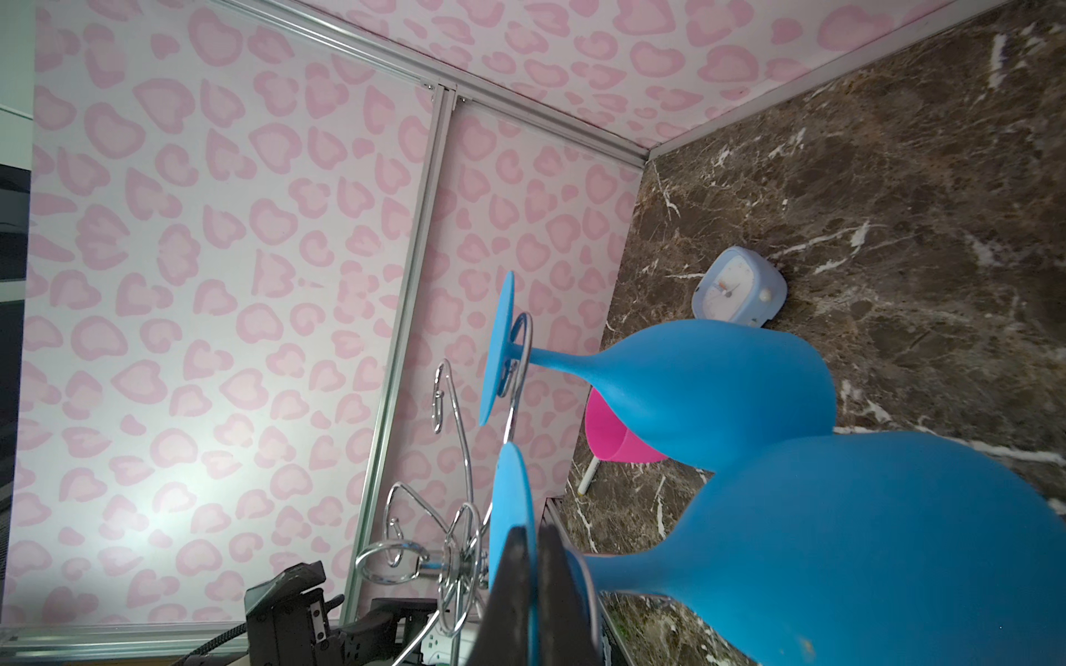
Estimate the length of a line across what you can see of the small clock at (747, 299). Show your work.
Physical size ~ 9.4 cm
Opposite edges: (706, 272), (773, 316)
Size in the image = sqrt((773 - 706)**2 + (316 - 272)**2) = 80 px
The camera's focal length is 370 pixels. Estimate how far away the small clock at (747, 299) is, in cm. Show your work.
Depth = focal length * physical size / size in the image = 370 * 9.4 / 80 = 43.5 cm
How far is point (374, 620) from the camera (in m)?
0.60
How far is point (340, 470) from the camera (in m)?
0.74
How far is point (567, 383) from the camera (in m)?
0.83
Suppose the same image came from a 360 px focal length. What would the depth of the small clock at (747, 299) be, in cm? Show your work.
Depth = focal length * physical size / size in the image = 360 * 9.4 / 80 = 42.3 cm
